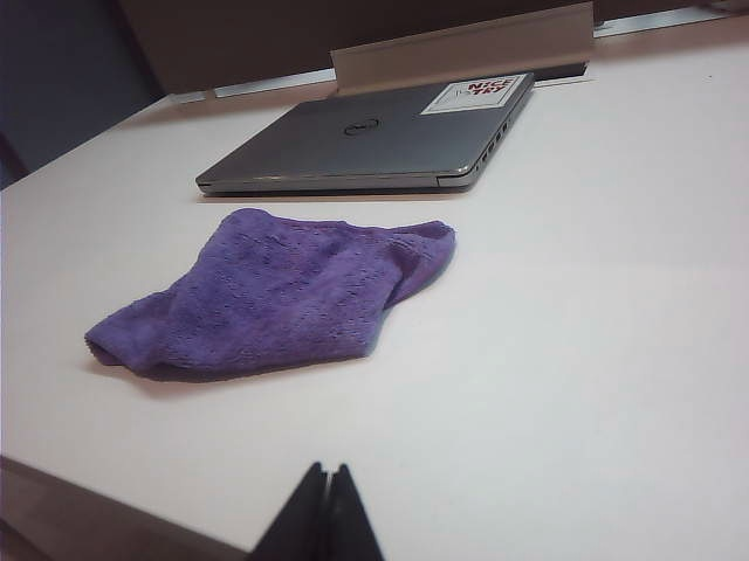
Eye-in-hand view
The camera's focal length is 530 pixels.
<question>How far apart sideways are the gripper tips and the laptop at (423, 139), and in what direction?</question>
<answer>right: 4.0 cm</answer>
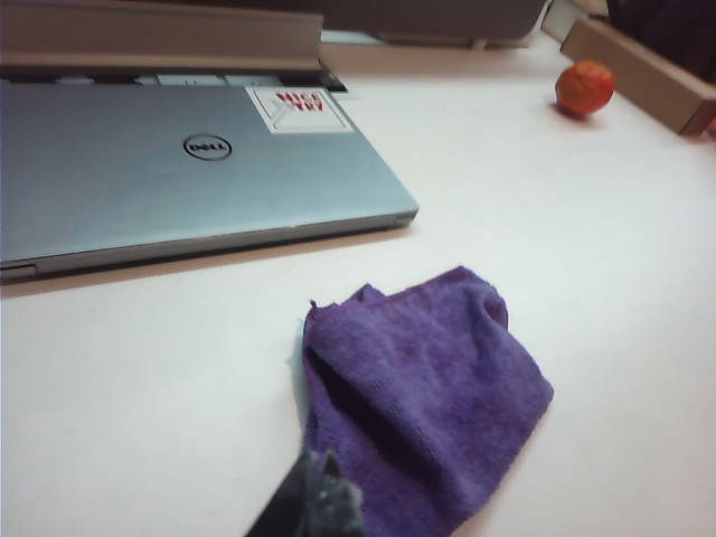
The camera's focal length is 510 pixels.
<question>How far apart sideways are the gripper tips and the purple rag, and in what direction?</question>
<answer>right: 4.6 cm</answer>
